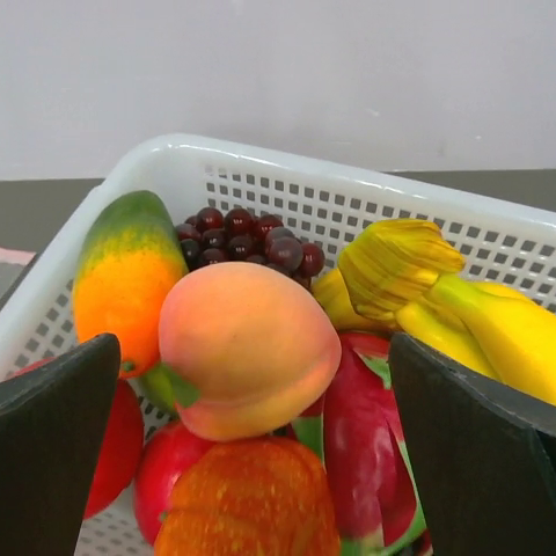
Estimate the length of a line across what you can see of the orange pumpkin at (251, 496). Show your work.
Physical size ≈ 6.3 cm
Opposite edges: (170, 496), (329, 496)
Apparent size = 329 - 170 = 159 px
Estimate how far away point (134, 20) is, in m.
0.315
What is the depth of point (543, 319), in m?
0.193
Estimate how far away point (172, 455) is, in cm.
22.5
